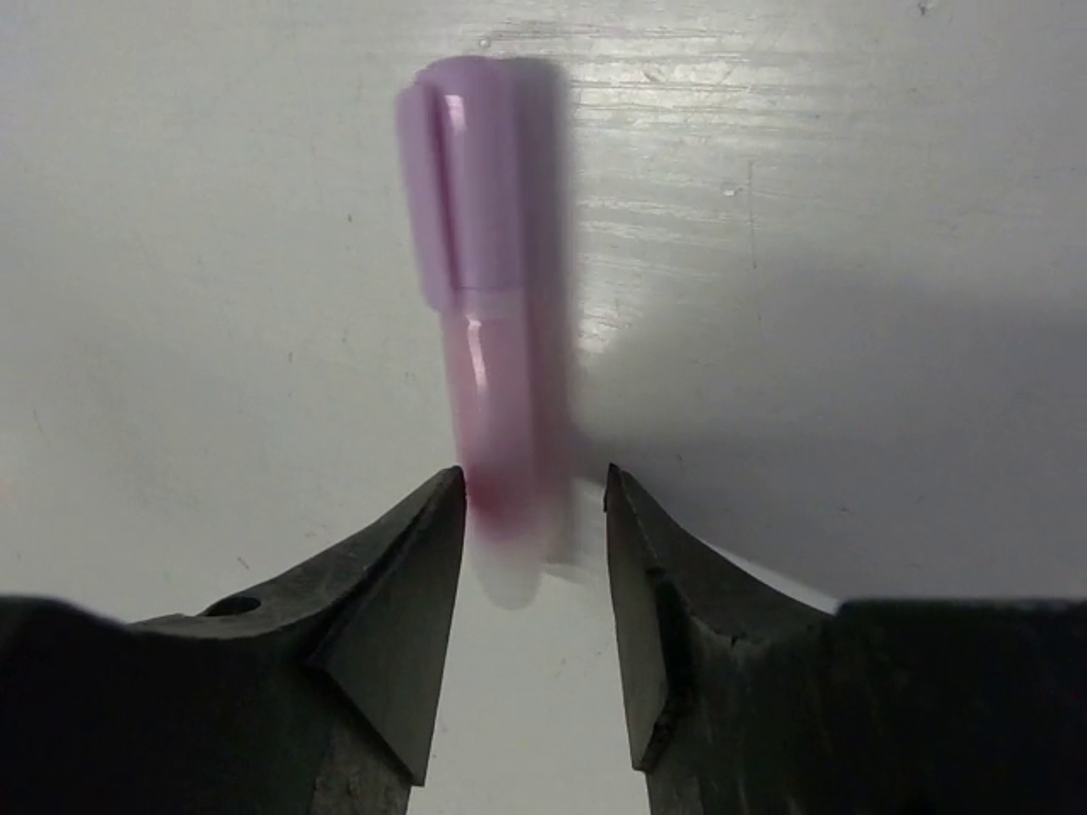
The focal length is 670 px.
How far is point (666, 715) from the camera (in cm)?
7.3
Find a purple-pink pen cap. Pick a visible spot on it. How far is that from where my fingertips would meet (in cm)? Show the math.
Where the fingertips would meet: at (532, 487), depth ~ 14.9 cm
Purple-pink pen cap: at (454, 114), depth ~ 11.6 cm
Forward = object depth - fingertip depth = 11.6 - 14.9 = -3.3 cm
Right of the fingertips ~ -1.3 cm
Down from the fingertips ~ -6.9 cm
Total distance = sqrt(forward**2 + right**2 + down**2) = sqrt((-3.3)**2 + (-1.3)**2 + (-6.9)**2) = 7.8 cm
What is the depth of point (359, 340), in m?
0.17
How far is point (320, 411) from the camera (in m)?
0.19
